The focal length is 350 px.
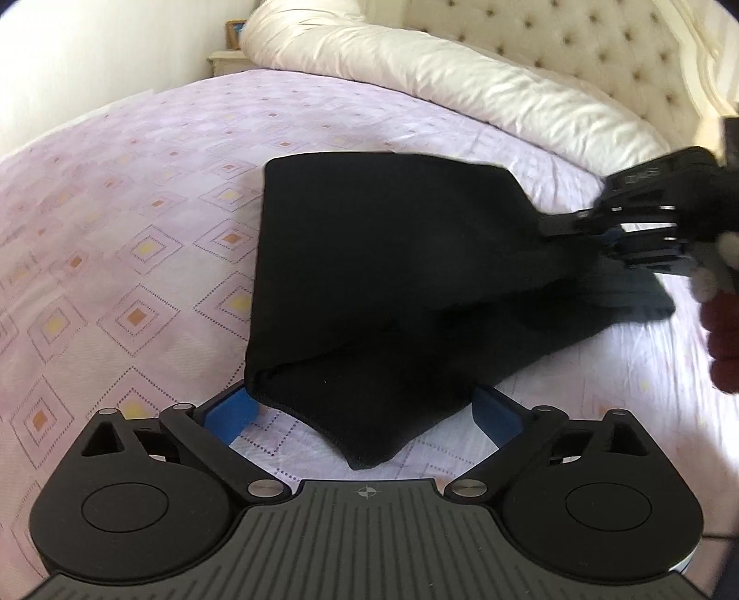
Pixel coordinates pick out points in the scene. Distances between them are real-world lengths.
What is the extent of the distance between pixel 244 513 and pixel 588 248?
0.257 metres

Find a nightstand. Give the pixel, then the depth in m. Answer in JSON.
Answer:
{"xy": [227, 60], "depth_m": 1.129}

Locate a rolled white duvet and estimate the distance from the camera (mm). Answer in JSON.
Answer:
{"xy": [439, 79], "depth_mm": 572}

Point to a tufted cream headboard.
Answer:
(601,46)

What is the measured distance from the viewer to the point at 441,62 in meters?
0.560

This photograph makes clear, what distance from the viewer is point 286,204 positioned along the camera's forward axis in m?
0.204

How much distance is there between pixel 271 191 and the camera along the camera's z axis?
0.217m

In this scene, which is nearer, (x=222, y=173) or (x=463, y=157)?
(x=222, y=173)

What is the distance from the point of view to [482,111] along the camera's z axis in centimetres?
57.5

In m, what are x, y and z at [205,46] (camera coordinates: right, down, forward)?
(-0.732, -1.212, 1.097)

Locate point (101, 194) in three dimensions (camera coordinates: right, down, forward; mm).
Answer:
(-233, -106, 226)

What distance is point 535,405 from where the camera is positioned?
0.538 ft

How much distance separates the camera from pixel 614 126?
491 mm

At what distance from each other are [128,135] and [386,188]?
362mm

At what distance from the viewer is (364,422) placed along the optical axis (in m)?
0.130

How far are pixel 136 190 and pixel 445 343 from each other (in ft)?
0.903

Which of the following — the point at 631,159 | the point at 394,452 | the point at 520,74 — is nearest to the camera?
the point at 394,452

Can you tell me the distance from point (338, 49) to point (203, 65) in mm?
1036

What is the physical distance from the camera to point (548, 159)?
52.8cm

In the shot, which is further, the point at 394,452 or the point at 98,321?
the point at 98,321

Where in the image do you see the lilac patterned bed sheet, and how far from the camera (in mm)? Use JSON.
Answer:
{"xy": [116, 231], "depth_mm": 199}
